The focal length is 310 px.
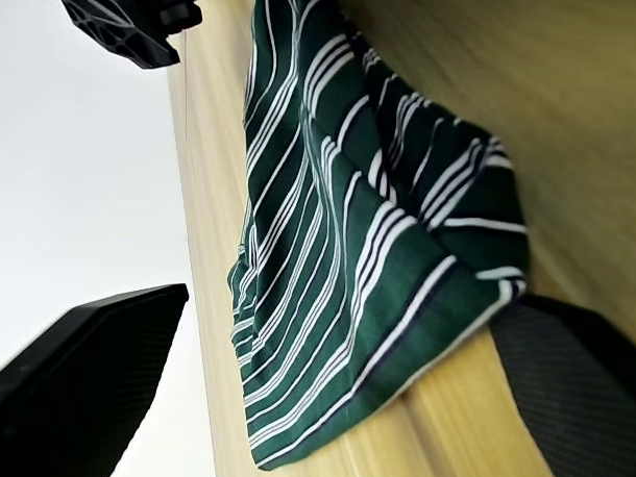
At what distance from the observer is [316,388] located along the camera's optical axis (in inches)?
6.78

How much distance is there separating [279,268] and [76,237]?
1.905ft

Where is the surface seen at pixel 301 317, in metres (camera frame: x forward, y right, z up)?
(0.190, -0.010, -0.048)

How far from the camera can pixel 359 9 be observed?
151mm

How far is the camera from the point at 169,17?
19.8 cm

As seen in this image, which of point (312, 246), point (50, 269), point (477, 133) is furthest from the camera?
point (50, 269)

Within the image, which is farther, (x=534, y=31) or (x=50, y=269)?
(x=50, y=269)

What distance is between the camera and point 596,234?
0.240 ft

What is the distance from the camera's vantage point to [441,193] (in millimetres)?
100

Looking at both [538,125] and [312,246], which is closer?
[538,125]

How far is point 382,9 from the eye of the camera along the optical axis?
0.454 feet

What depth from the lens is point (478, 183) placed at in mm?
93

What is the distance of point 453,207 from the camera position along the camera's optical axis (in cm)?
9.6

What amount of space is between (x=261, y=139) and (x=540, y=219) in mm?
182

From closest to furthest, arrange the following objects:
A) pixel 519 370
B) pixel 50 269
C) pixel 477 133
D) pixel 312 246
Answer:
1. pixel 519 370
2. pixel 477 133
3. pixel 312 246
4. pixel 50 269

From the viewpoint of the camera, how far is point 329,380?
159 millimetres

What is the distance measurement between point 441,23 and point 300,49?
0.196ft

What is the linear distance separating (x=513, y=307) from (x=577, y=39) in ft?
0.217

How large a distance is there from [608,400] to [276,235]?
0.628 ft

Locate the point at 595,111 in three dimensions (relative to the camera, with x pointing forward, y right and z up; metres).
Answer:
(0.074, 0.064, 0.029)

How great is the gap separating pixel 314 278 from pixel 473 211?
102 millimetres

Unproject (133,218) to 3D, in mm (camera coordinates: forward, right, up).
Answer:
(660, -378, 41)

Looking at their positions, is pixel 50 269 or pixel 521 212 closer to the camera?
pixel 521 212
